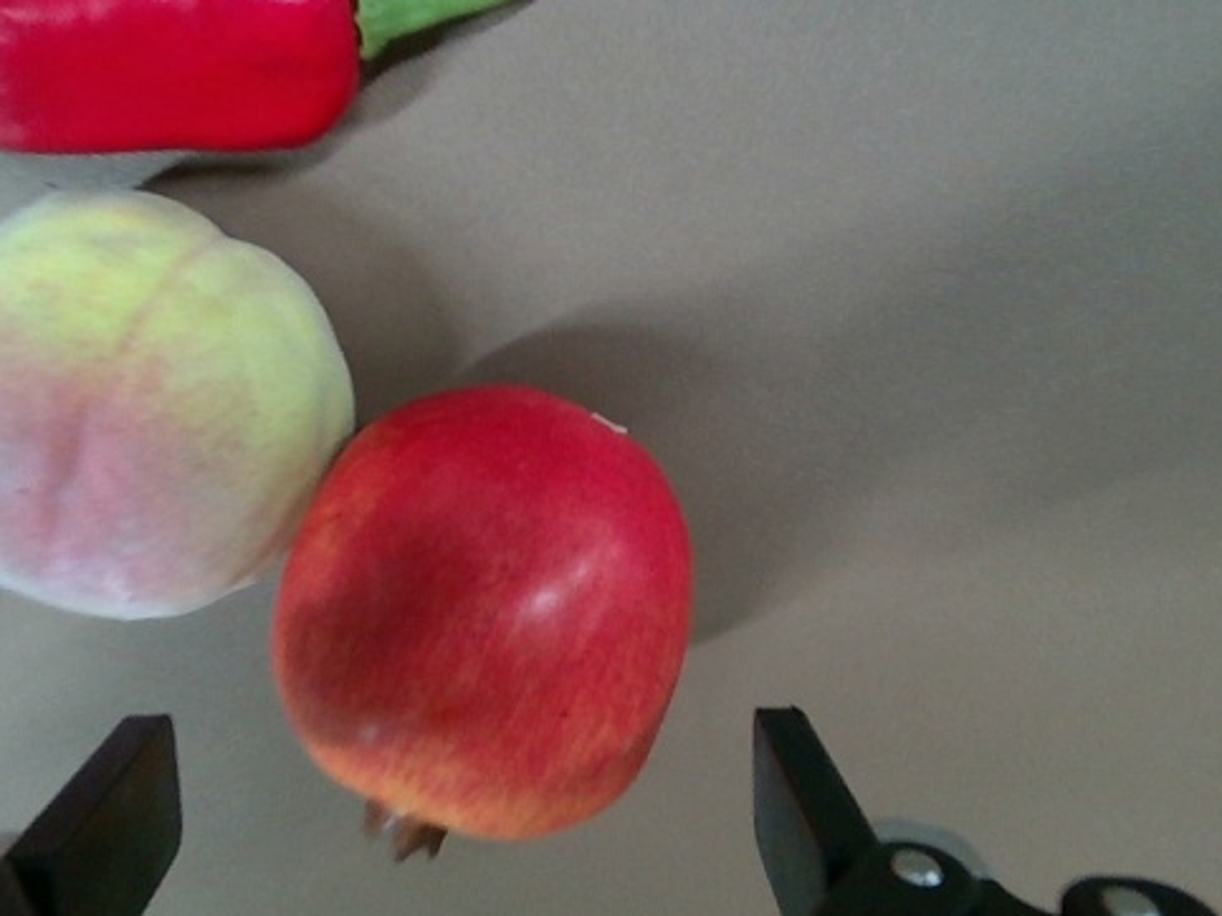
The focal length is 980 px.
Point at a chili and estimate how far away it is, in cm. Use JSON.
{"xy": [218, 29], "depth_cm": 15.2}
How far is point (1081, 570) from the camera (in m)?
0.210
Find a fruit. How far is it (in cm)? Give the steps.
Position in the image: (117, 401)
Endpoints: (13, 591), (210, 223)
Size in pixels = sqrt((210 - 13)^2 + (591 - 223)^2) = 417 px
Real size ≈ 6.8 cm
Depth = focal length * real size / size in pixels = 980 * 6.8 / 417 = 16.0 cm
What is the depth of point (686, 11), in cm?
18.3
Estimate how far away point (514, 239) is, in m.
0.198
